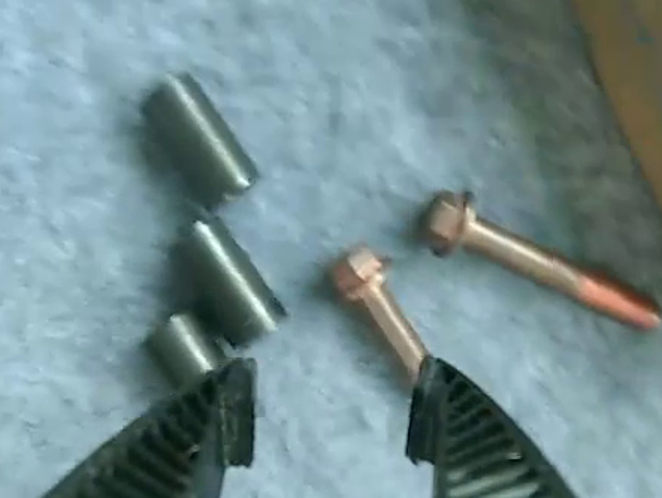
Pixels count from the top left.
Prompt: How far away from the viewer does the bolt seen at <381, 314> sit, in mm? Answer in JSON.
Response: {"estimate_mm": 185}

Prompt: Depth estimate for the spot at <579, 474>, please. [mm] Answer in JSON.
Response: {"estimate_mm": 200}

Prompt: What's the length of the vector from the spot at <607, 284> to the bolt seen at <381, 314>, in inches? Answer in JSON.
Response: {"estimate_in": 2.6}

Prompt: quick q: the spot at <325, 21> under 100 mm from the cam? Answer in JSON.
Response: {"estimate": false}

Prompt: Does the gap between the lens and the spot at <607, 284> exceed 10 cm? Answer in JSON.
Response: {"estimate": true}

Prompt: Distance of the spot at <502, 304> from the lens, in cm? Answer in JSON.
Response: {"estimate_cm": 19.9}

